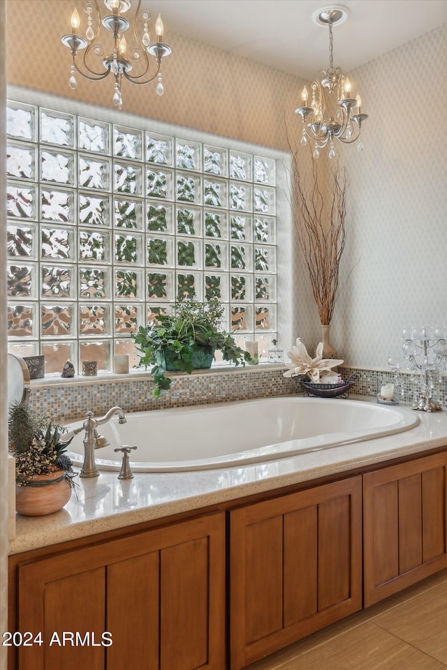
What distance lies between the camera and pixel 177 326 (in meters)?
2.93

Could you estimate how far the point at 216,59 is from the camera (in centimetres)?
317

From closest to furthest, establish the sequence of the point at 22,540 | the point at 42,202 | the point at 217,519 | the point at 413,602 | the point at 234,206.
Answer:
the point at 22,540 < the point at 217,519 < the point at 413,602 < the point at 42,202 < the point at 234,206

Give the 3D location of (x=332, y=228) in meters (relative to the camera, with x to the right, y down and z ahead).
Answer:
(0.80, -0.78, 3.65)

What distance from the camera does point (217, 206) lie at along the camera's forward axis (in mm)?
3342

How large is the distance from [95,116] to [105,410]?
164 cm

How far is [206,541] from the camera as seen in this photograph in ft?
4.99

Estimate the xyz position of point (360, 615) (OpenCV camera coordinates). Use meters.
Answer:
(0.55, 1.13, 2.01)

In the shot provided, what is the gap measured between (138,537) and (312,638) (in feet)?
3.06

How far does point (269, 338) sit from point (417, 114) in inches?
68.3

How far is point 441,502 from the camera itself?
227 centimetres

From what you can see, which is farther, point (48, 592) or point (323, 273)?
point (323, 273)

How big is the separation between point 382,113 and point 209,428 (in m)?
2.36

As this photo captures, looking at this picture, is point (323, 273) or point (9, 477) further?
point (323, 273)

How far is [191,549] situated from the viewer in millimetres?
1490

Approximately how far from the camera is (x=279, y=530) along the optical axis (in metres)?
1.70

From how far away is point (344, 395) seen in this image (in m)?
3.31

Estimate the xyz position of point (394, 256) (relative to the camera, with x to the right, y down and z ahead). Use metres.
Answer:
(1.12, -0.51, 3.26)

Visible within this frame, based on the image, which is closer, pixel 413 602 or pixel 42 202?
pixel 413 602

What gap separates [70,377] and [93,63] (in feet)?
5.65

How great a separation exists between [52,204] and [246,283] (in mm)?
1411

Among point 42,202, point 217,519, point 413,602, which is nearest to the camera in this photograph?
point 217,519

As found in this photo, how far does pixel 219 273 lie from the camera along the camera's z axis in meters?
3.38
